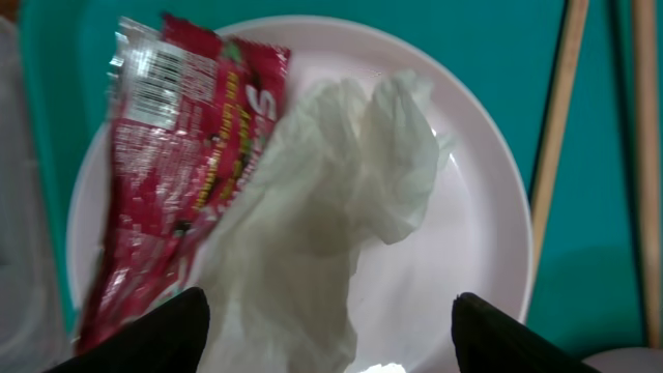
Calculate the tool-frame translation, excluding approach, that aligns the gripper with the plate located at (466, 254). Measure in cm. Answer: Right: 6.2 cm, then down: 2.2 cm.
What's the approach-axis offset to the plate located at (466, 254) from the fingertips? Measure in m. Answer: 0.053 m.
